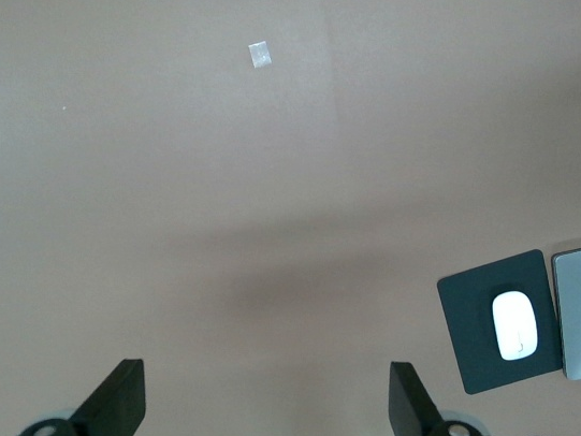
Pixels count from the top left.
Operator: Distance of the mouse @ (514, 324) from the lens, in mm?
Robot: The mouse @ (514, 324) sits about 620 mm away.
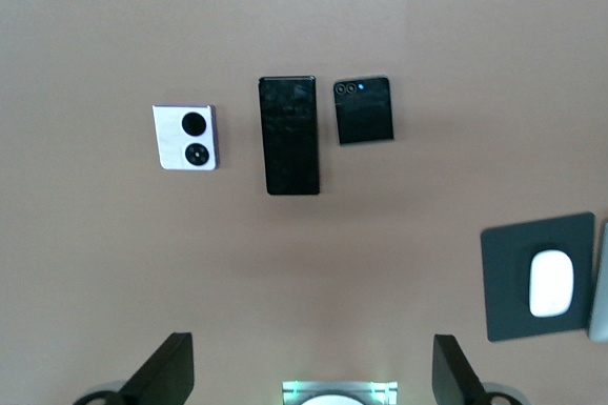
Operator: Distance of the white mouse @ (552, 282) from the lens, in mm?
Robot: The white mouse @ (552, 282) sits about 595 mm away.
